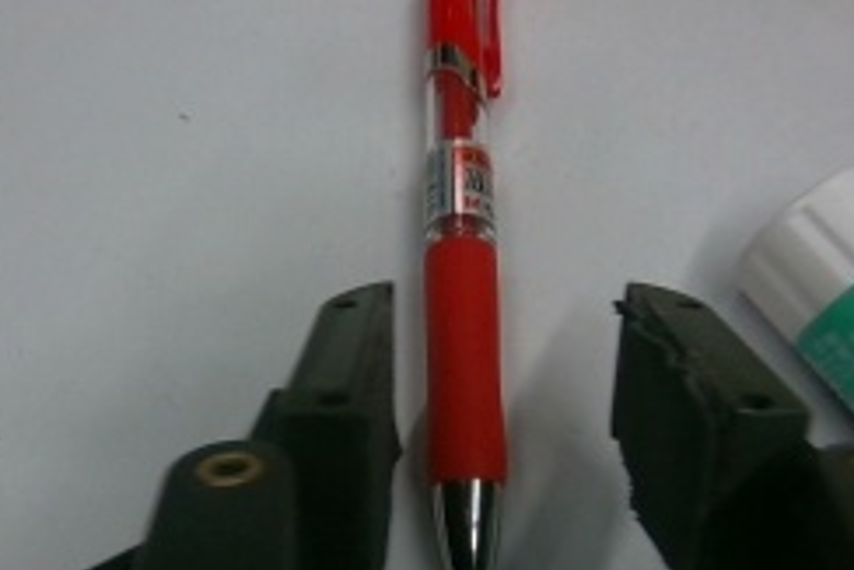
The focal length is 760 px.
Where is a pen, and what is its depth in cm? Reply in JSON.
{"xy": [467, 463], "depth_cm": 10.6}
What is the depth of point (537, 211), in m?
0.13
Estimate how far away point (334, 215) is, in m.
0.14
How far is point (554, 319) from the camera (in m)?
0.12
